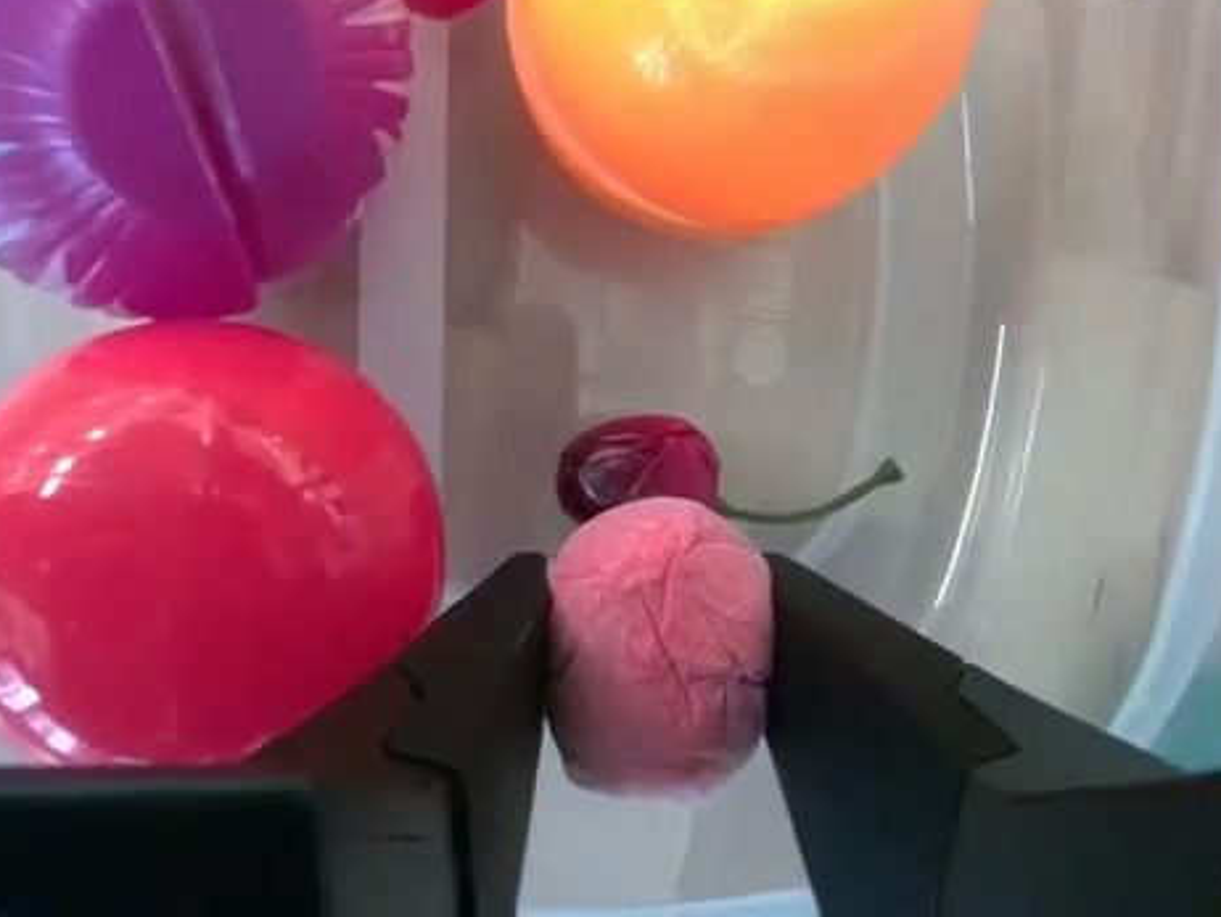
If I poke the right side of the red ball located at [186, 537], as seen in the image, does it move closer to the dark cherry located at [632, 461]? No
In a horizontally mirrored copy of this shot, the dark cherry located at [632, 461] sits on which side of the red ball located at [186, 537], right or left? Left
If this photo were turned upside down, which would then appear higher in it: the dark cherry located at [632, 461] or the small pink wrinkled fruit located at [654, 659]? The small pink wrinkled fruit
